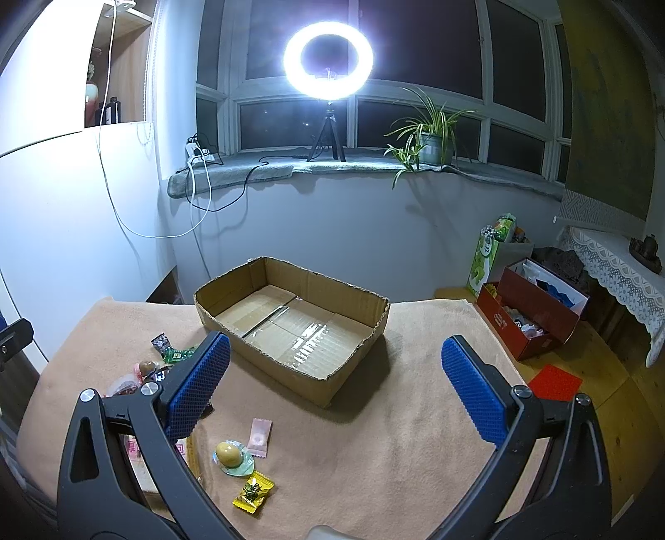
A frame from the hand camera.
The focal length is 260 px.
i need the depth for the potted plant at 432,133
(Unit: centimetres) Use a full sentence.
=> The camera is separated from the potted plant at 432,133 by 63.6 centimetres.
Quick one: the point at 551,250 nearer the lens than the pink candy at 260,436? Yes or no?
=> no
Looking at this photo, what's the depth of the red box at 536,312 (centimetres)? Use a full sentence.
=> The red box at 536,312 has a depth from the camera of 58.4 centimetres.
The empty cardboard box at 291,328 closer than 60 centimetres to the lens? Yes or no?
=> yes
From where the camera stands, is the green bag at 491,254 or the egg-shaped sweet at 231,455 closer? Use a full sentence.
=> Of the green bag at 491,254 and the egg-shaped sweet at 231,455, the one in front from the camera's view is the egg-shaped sweet.
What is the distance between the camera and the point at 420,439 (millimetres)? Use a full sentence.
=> The estimated depth of the point at 420,439 from the camera is 222 millimetres.
